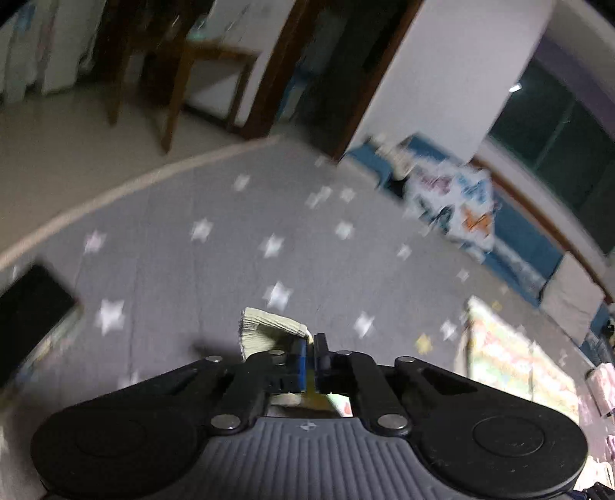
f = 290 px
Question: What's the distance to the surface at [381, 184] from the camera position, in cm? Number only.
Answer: 118.4

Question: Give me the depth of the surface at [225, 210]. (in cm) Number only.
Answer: 31.9

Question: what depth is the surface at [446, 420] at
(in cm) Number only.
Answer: 5.6

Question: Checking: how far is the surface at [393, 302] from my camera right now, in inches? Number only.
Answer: 12.6

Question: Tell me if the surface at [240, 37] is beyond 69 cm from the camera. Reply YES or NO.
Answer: YES

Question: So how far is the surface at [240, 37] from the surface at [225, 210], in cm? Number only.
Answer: 230.6

